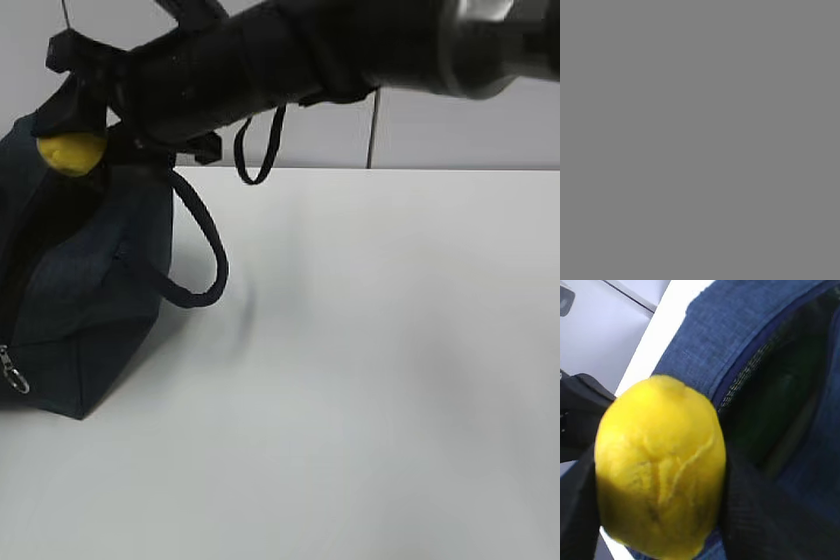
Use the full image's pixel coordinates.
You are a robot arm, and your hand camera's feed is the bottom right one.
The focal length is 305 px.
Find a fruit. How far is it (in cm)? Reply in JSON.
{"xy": [660, 465], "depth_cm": 8.9}
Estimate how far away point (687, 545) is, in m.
0.097
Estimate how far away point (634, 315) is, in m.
0.658
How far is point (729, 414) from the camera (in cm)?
29.5
